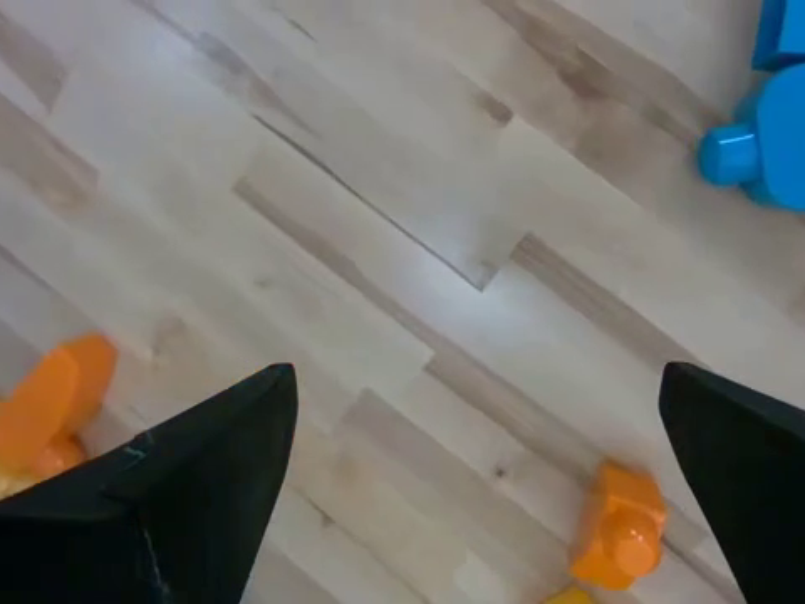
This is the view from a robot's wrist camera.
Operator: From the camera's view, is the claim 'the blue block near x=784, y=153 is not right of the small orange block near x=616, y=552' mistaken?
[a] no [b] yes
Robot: b
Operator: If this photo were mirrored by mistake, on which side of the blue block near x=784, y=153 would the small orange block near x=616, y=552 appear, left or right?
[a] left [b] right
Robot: b
